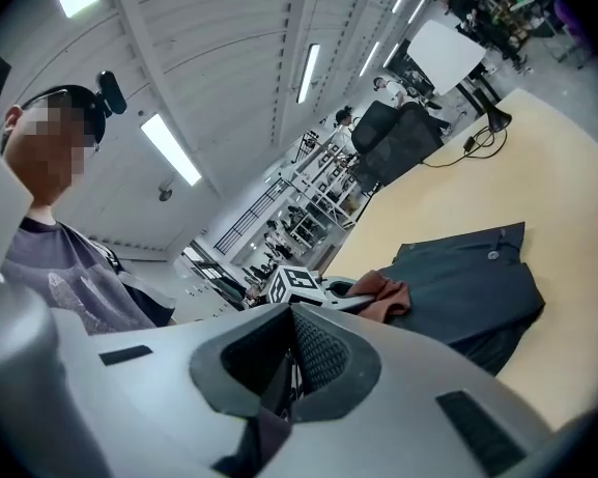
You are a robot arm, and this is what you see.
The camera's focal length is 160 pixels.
Estimate the camera's range to the spot at pixel (239,248).
About 3.86 m from the camera.
What's the distance to the spot at pixel (188,194) from the camera position?
It's roughly 2.41 m from the lens.
How far apart, point to point, are the spot at pixel (188,194) and the spot at pixel (259,125)?
Just about 1.93 m.
